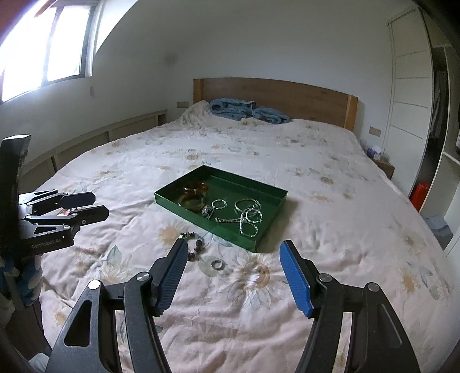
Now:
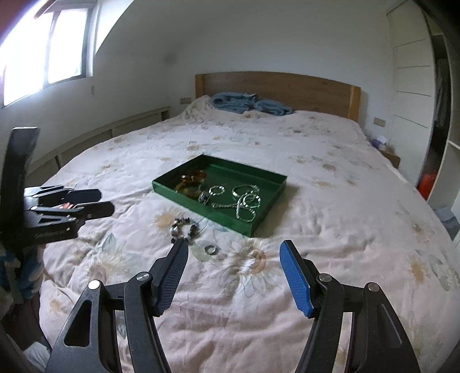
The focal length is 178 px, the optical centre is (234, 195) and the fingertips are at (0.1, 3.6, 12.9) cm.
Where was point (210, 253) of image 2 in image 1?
[216, 268]
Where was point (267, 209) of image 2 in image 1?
[269, 225]
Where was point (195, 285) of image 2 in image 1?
[204, 300]
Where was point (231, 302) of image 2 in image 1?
[239, 315]
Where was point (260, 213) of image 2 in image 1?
[262, 228]
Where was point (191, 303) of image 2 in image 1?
[202, 317]
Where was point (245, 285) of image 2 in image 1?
[251, 299]
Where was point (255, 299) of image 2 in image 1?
[261, 311]
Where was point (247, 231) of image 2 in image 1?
[250, 247]
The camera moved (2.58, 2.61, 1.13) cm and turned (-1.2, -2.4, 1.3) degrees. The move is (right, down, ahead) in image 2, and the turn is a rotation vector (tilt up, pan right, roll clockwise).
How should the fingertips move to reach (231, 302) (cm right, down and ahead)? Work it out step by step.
Match in image 1: (239, 315)
Lens distortion: too large to triangulate
Depth ≈ 21.7 cm
Right of the camera ≈ -0.5 cm
Down from the camera ≈ 15.1 cm
From the fingertips = (right, down, depth) − fingertips = (-0.5, 15.1, 21.7) − (0.1, 3.6, 12.9) = (-0.6, 11.5, 8.8) cm
Between the fingers? no
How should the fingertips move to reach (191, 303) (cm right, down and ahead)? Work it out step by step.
Match in image 1: (202, 317)
Lens distortion: large, but it mostly cancels out here
With the camera's turn undone = (202, 317) rotated by (1.2, 2.4, -1.3) degrees = (213, 311)
Disparity in x = 213 − 191 = 22 px
Pixels from centre = 213 − 234 = -21 px
Depth = (focal length × move right − pixels from centre × move ahead) ÷ disparity = (178 × 2.58 − (-21) × 1.13) ÷ 22 = (459.24 − (-23.73)) ÷ 22 = 482.97 ÷ 22 = 22.0 cm
Right of the camera ≈ -6.3 cm
Down from the camera ≈ 15.9 cm
From the fingertips = (right, down, depth) − fingertips = (-6.3, 15.9, 22.0) − (0.1, 3.6, 12.9) = (-6.4, 12.3, 9.1) cm
Between the fingers? no
